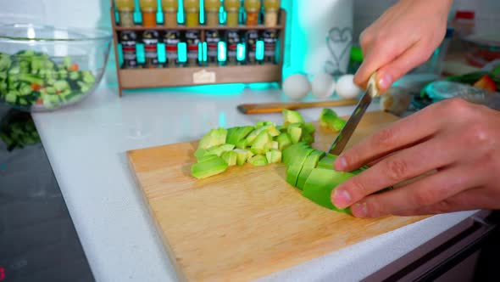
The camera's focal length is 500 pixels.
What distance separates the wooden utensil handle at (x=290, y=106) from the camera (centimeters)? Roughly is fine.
About 87 centimeters from the camera.
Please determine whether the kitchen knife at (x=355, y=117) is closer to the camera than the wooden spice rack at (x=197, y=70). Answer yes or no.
yes
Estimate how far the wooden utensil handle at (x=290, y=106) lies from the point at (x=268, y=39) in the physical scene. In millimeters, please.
approx 148 millimeters
